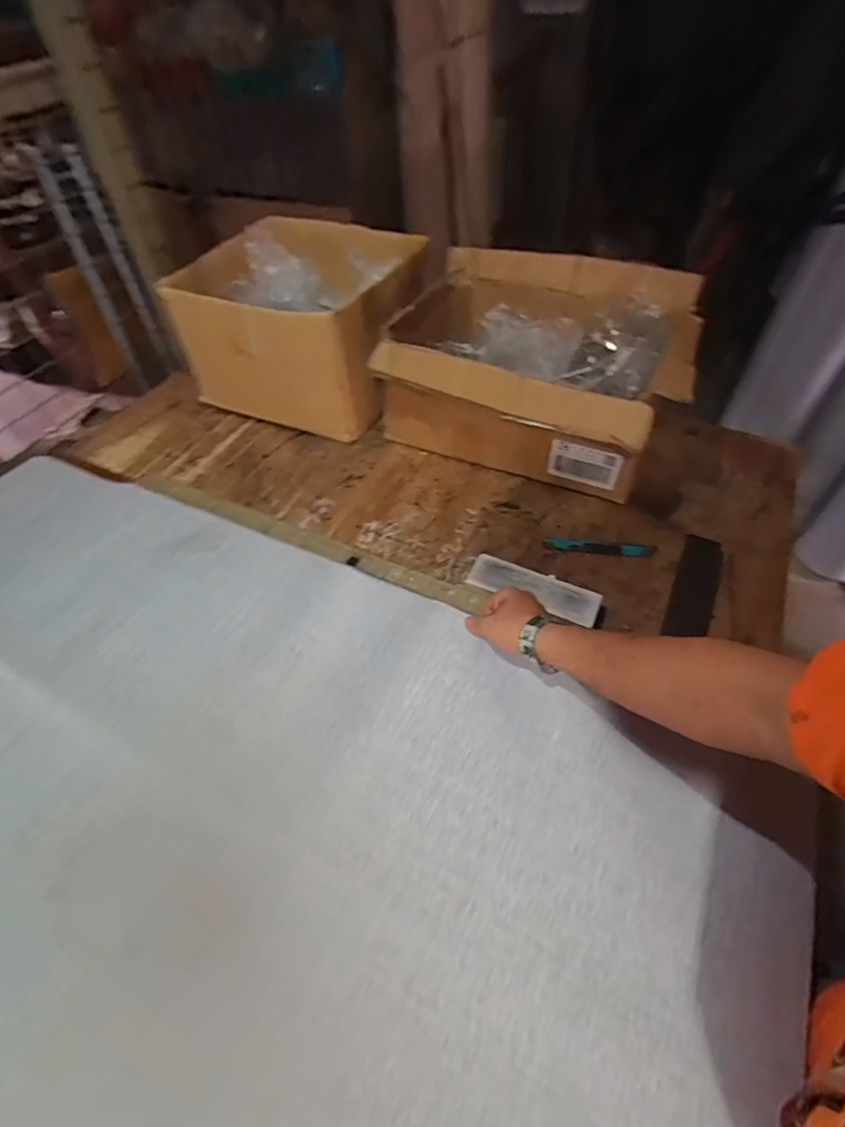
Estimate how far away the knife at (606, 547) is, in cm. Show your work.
Edges: (544, 543), (653, 552)
Real span parallel to the image plane: about 16.6 cm
Span in pixels = sqrt((653 - 544)^2 + (552 - 543)^2) = 109 px
Focal length: about 540 px
Depth = focal length * real span / span in pixels = 540 * 16.6 / 109 = 82.2 cm
